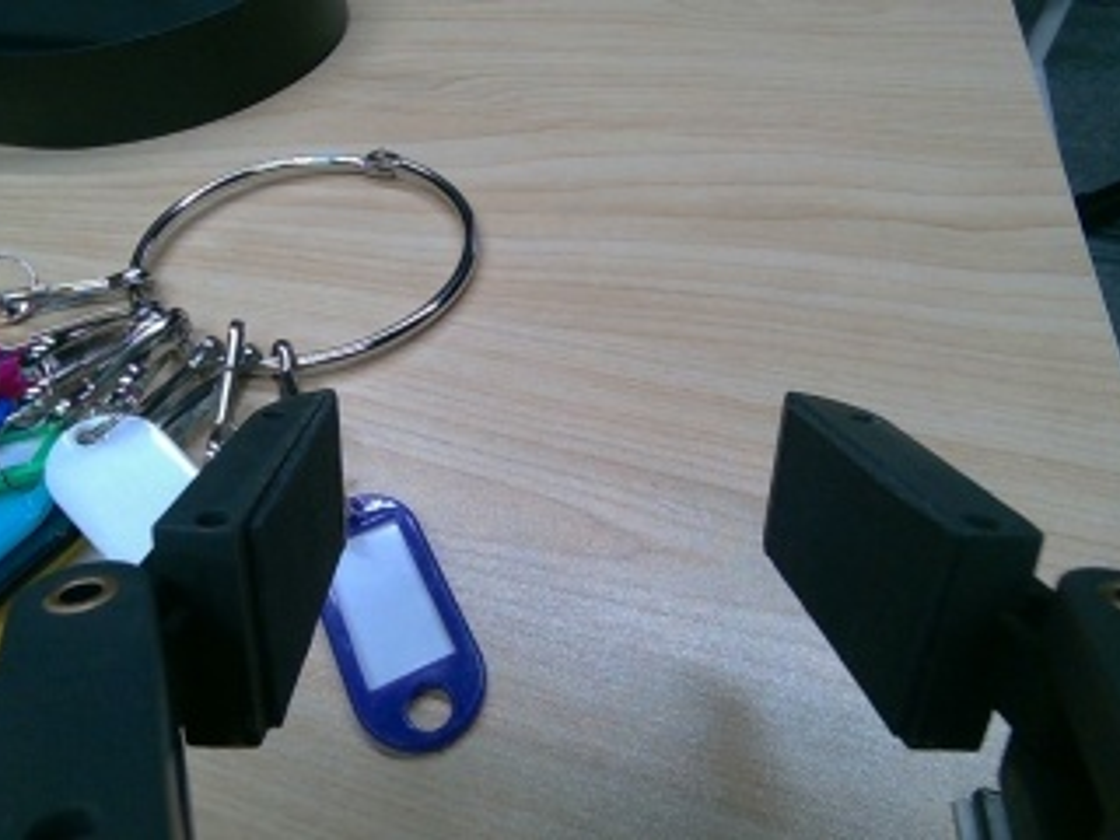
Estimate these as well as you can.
> Can you estimate how wide the blue tag seen at x=407, y=652 actually is? Report lengths in centimetres. No need to be exact.
Around 2cm across.
> Please give distance of the white tag seen at x=117, y=481 from the blue tag seen at x=407, y=652. Report lengths in centimetres. No need to be exact.
About 6cm.
> Depth to the blue tag seen at x=407, y=652, please. Report lengths in centimetres. No need to be exact.
The depth is 12cm.
